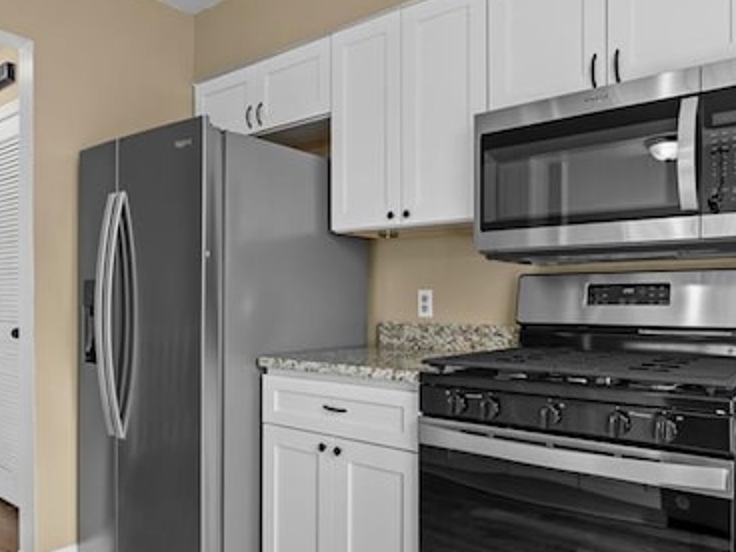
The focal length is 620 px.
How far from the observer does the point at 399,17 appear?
2297 mm

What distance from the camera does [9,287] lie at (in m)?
3.84

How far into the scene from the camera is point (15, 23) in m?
2.78

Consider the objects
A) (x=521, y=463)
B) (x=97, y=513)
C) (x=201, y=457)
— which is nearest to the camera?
(x=521, y=463)

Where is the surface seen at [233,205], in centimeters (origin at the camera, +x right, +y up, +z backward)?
(-46, 25, -225)

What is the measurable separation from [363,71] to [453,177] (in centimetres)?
61

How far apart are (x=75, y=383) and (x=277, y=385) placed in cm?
114

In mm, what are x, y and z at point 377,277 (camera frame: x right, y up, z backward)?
(49, -6, -2738)

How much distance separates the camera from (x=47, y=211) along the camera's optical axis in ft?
9.31

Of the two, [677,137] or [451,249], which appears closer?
[677,137]

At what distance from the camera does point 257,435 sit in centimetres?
233

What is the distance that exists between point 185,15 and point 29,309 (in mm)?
1703

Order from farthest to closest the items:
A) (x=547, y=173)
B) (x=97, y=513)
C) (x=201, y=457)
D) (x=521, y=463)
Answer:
(x=97, y=513)
(x=201, y=457)
(x=547, y=173)
(x=521, y=463)

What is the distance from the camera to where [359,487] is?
6.46 ft

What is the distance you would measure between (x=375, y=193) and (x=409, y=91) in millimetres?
387

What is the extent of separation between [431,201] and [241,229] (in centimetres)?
68

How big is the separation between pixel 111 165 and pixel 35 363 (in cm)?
90

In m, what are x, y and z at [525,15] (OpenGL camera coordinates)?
(0.50, 0.83, -1.95)

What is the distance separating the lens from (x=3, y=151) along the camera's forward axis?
3.87 metres

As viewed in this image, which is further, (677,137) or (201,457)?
(201,457)

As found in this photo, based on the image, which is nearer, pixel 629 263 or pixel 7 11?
pixel 629 263

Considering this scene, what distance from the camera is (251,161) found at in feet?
7.61

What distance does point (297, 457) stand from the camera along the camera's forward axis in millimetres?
2171
